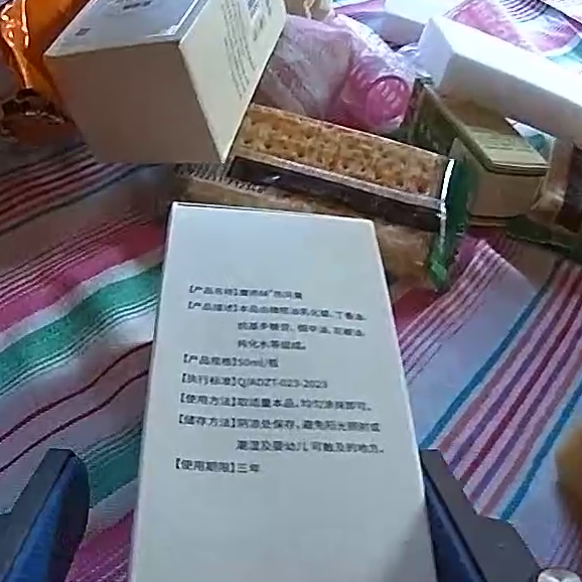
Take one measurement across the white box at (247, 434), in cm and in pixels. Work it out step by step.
Actual size ≈ 4.9 cm
Edge pixels: (141, 434), (414, 434)
Size in the image = 414 − 141 = 273 px
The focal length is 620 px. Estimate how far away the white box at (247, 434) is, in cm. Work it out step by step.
Distance = focal length × actual size / size in the image = 620 × 4.9 / 273 = 11.1 cm
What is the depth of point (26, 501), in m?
0.096
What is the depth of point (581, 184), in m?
0.239
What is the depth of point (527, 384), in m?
0.184
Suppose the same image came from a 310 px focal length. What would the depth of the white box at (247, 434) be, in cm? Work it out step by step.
Distance = focal length × actual size / size in the image = 310 × 4.9 / 273 = 5.6 cm
